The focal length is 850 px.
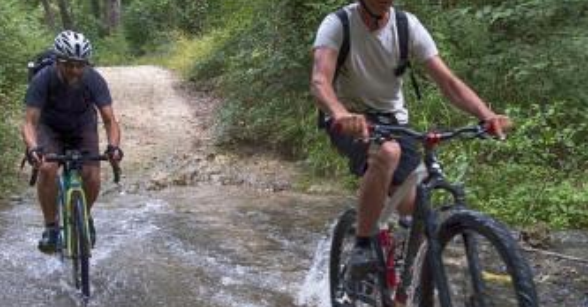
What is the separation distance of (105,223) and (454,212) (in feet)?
18.2

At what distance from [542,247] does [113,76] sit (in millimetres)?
14175

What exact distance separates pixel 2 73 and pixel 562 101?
33.8 ft

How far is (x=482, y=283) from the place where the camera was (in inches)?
158

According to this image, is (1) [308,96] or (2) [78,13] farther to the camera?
(2) [78,13]

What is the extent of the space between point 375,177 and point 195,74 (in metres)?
14.9

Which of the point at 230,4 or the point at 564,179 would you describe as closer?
the point at 564,179

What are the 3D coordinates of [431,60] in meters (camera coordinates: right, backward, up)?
(0.77, -4.74, 0.52)

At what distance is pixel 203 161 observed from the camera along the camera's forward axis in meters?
12.0

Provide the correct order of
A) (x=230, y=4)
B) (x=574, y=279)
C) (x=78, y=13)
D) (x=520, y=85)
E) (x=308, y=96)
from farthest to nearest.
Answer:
(x=78, y=13), (x=230, y=4), (x=308, y=96), (x=520, y=85), (x=574, y=279)

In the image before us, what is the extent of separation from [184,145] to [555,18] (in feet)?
19.0

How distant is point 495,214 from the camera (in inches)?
316

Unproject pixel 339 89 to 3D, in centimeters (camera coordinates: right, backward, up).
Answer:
(27, -504, 38)

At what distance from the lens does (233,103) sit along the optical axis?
13.4 metres

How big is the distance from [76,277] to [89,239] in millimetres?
313

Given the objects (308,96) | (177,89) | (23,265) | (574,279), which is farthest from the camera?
(177,89)

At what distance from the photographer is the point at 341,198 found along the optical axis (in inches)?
378

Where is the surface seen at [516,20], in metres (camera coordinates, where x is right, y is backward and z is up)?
(2.81, -10.55, 1.69)

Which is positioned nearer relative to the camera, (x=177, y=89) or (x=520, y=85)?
(x=520, y=85)

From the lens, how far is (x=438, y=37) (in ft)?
35.5

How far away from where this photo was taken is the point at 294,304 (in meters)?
6.28

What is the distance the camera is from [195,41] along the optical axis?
2430 centimetres

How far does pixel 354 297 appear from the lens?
17.2 feet
